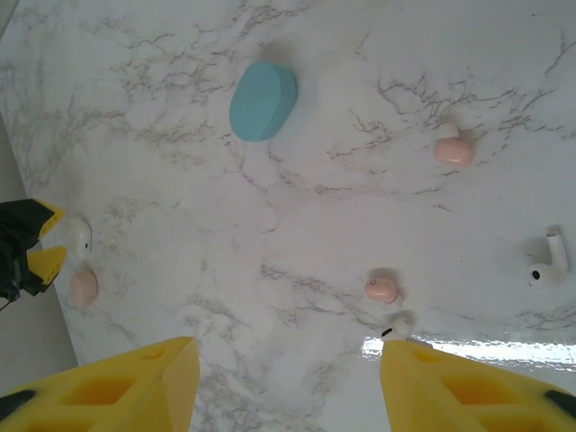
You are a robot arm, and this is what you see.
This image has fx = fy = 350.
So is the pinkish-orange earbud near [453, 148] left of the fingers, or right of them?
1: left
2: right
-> 2
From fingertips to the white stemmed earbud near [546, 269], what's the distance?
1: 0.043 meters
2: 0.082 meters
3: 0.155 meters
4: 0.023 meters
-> 3
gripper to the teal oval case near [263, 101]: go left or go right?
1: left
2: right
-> 1
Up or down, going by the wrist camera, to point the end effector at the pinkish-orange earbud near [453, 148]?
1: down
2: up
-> 2
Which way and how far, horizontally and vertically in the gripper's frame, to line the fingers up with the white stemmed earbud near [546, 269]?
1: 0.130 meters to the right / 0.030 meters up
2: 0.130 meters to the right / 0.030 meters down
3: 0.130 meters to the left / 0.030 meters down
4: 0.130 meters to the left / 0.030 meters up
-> 2
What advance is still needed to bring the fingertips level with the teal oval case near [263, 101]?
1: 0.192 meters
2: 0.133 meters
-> 1
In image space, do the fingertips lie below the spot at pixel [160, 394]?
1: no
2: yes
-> 1
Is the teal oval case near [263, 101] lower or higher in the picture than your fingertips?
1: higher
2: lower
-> 1
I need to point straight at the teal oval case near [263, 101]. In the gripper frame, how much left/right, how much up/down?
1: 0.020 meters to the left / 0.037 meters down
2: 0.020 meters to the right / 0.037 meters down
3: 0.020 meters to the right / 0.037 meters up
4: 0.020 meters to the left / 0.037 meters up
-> 4
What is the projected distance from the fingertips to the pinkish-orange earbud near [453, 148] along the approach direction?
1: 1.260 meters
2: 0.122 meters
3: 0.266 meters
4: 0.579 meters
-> 2
